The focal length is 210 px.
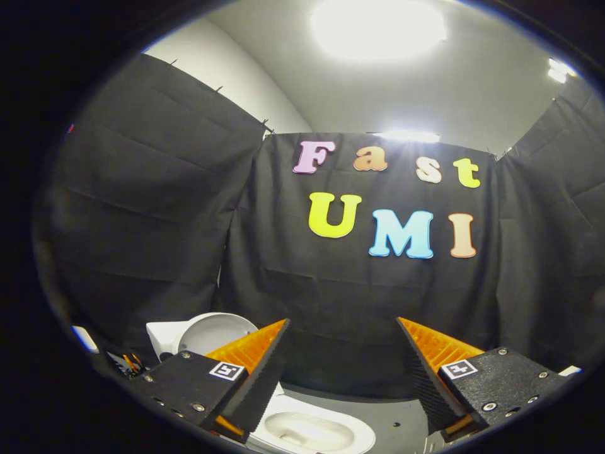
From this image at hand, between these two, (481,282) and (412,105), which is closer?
(481,282)

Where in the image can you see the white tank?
(161, 337)

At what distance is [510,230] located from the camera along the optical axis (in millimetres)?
667

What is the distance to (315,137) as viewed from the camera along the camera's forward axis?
1.492 metres

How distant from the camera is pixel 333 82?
196.3 centimetres

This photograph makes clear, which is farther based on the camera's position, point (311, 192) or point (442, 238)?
point (311, 192)

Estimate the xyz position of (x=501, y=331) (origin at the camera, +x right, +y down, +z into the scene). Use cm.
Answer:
(84.4, 54.5, 46.1)

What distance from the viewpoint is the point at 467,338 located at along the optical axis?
651 mm

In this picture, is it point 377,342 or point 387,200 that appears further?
point 387,200

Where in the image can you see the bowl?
(311, 432)

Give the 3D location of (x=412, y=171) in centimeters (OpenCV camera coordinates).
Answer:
(69.5, -43.2, 116.3)

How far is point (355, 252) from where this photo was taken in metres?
1.059

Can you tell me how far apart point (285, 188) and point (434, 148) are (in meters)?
1.130

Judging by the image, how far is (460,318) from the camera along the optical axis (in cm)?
71.6

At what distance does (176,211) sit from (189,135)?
548 millimetres

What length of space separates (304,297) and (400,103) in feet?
8.884

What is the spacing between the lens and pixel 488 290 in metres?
0.682

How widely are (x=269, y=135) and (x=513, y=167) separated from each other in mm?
1864

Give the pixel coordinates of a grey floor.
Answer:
(399, 416)

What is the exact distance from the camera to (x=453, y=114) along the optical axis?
5.672 ft
